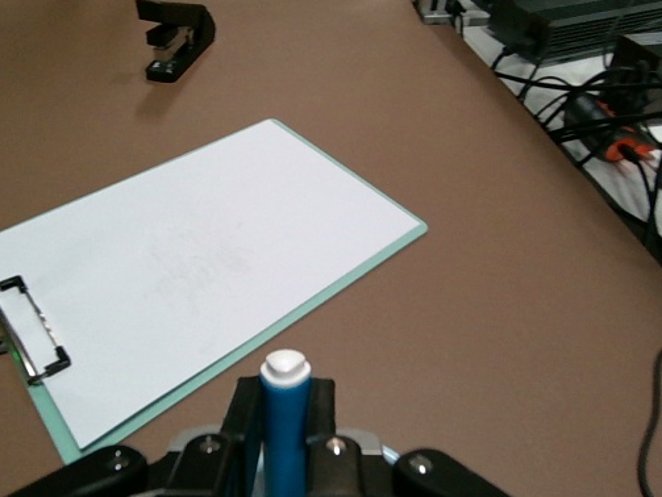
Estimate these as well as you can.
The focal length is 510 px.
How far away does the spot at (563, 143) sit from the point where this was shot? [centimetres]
The spot at (563, 143) sits about 54.8 centimetres away.
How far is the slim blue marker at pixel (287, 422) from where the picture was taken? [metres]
0.155 metres.
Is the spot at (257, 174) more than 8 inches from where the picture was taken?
Yes.
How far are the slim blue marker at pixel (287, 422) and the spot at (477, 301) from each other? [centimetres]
It comes to 25.8 centimetres.
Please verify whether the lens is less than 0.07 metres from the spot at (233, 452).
No.
